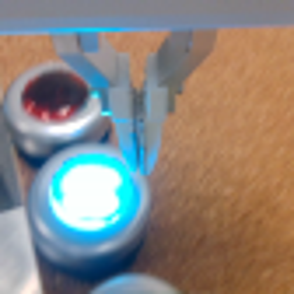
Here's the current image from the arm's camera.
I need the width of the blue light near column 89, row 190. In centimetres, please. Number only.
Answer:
4.3
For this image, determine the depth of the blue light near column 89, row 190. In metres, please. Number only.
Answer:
0.196
